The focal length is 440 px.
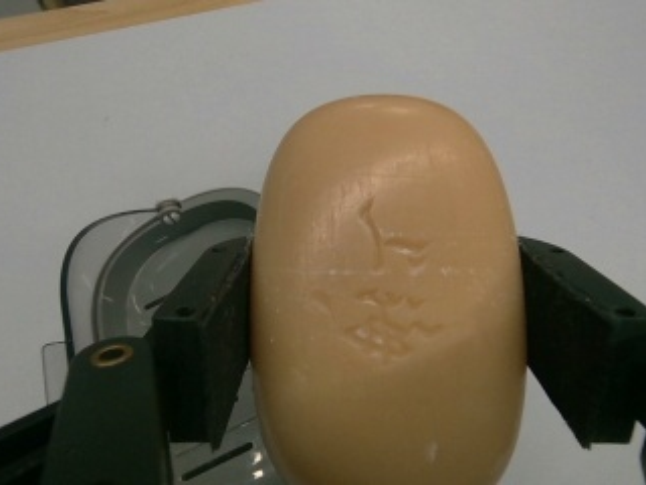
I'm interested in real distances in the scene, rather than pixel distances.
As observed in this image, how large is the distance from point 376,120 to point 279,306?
41 millimetres

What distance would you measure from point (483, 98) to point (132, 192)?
0.740 feet

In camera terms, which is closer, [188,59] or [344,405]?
[344,405]

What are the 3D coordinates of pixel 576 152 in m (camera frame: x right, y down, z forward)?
(0.157, -0.056, 0.265)

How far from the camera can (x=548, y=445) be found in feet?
0.584

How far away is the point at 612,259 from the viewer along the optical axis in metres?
0.226

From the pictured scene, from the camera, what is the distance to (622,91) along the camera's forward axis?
0.972ft

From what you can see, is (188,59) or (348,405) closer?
(348,405)

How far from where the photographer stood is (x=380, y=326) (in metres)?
0.071

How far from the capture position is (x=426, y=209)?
7.7 centimetres

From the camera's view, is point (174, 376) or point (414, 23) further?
point (414, 23)

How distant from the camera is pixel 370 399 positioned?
0.069m

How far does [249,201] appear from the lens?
6.87 inches

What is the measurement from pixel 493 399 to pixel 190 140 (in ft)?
0.759

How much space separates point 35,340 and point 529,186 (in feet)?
0.864

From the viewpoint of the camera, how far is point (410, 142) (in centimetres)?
8.3

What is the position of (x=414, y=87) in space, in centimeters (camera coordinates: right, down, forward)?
(6.2, -10.3, 29.0)
